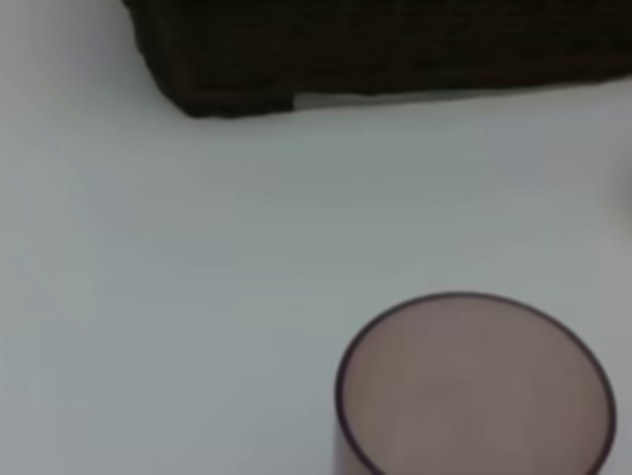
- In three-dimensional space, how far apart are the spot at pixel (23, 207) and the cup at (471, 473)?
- 20.4 centimetres.
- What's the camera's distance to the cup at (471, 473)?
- 39.6 centimetres.
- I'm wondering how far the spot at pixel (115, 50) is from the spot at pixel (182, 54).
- 7.1 centimetres.
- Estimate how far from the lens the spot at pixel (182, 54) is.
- 50.4 centimetres.
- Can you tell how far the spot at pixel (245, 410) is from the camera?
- 44.5 centimetres.
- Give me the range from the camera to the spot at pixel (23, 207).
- 50.3 centimetres.
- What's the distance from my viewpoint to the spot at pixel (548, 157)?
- 53.2 centimetres.
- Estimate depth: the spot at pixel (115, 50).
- 56.6 centimetres.
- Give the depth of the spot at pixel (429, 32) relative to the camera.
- 51.4 centimetres.
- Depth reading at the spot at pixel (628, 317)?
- 48.0 centimetres.
